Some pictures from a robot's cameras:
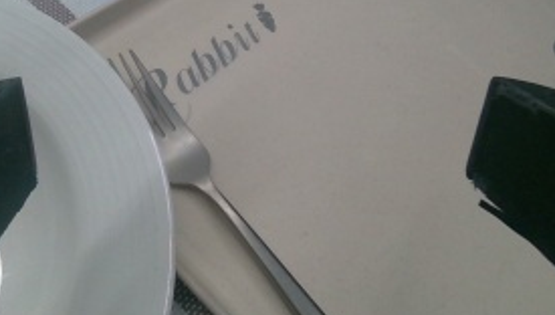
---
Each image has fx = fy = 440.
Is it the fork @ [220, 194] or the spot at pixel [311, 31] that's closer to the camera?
fork @ [220, 194]
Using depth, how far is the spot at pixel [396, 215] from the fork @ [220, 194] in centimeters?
7.9
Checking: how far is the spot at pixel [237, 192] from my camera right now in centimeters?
18.7
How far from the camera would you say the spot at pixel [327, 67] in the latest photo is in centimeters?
22.9
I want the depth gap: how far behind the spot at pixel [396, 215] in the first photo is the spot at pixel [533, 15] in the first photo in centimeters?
9.1
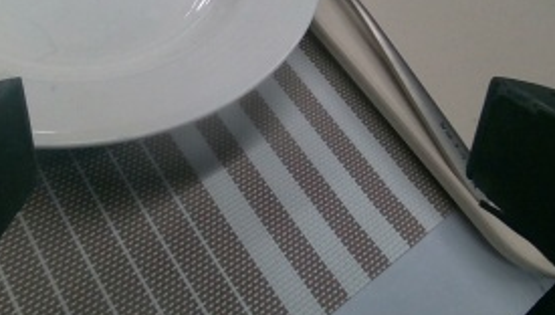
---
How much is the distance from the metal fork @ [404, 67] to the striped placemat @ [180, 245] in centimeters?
13.7
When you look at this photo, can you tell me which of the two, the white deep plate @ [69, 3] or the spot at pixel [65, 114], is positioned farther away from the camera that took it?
white deep plate @ [69, 3]
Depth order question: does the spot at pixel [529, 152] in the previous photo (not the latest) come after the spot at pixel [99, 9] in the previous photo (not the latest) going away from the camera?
no
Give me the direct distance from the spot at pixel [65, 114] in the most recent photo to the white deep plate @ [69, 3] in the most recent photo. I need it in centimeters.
7.6
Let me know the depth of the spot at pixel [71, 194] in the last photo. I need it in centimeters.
15.5
